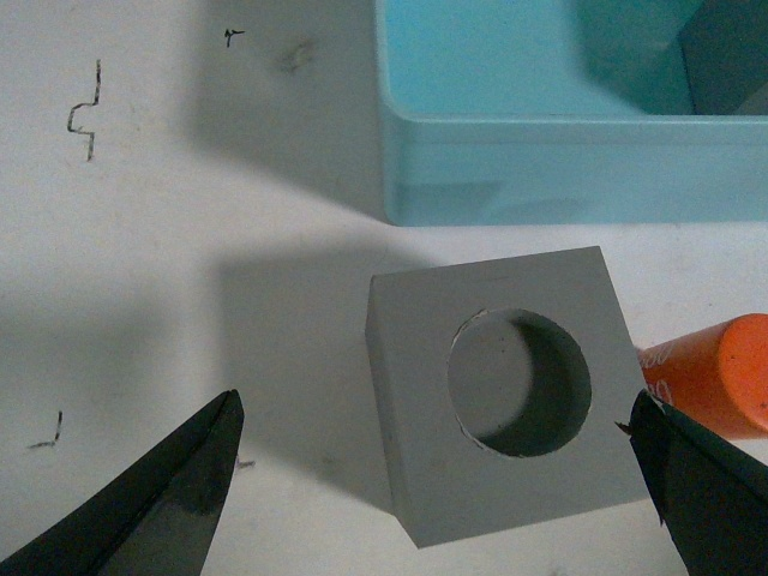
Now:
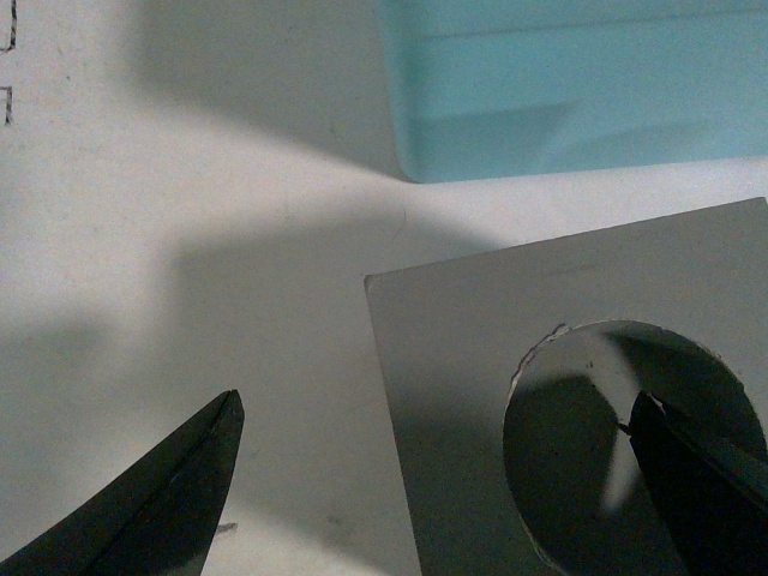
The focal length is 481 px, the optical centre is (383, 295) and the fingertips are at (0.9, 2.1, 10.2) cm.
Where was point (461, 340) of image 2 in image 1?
[424, 314]
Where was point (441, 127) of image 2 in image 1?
[417, 192]
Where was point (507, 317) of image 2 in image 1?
[451, 303]
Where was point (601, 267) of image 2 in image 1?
[507, 278]
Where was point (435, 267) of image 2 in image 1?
[412, 273]
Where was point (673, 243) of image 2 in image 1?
[548, 267]
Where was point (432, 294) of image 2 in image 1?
[409, 288]
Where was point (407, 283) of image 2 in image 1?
[395, 281]
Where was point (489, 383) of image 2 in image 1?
[439, 339]
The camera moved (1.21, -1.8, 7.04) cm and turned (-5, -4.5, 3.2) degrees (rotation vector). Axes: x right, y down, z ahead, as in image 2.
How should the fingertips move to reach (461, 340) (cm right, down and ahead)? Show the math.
Match in image 1: (424, 314)
Lens distortion: small
With the camera's turn undone = (424, 314) rotated by (5, 4.5, -3.2) degrees = (462, 269)
Shift in y = 269 - 340 = -71 px
Pixels from centre = 269 - 295 = -26 px
Depth = (focal length · move down - pixels from centre · move ahead) / shift = (481 · (-1.8) - (-26) · 7.04) / (-71) = (-865.8 - (-183.04)) / (-71) = -682.76 / (-71) = 9.6 cm
Right of the camera = (x - centre x) · depth / focal length = (461 - 383) · 9.6 / 481 = 1.6 cm
Down from the camera = (y - centre y) · depth / focal length = (340 - 295) · 9.6 / 481 = 0.9 cm
Offset = (right, down, depth) - fingertips = (1.6, 0.9, 9.6) - (0.9, 2.1, 10.2) = (0.7, -1.2, -0.6) cm
Between the fingers? maybe
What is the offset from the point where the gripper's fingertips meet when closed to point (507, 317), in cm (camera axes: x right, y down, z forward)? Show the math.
Match in image 1: (451, 303)
Lens distortion: small
With the camera's turn undone = (451, 303) rotated by (5, 4.5, -3.2) degrees = (489, 256)
Shift in y = 256 - 317 = -61 px
Pixels from centre = 256 - 295 = -39 px
Depth = (focal length · move down - pixels from centre · move ahead) / shift = (481 · (-1.8) - (-39) · 7.04) / (-61) = (-865.8 - (-274.56)) / (-61) = -591.24 / (-61) = 9.7 cm
Right of the camera = (x - centre x) · depth / focal length = (507 - 383) · 9.7 / 481 = 2.5 cm
Down from the camera = (y - centre y) · depth / focal length = (317 - 295) · 9.7 / 481 = 0.4 cm
Offset = (right, down, depth) - fingertips = (2.5, 0.4, 9.7) - (0.9, 2.1, 10.2) = (1.6, -1.7, -0.5) cm
Between the fingers? maybe
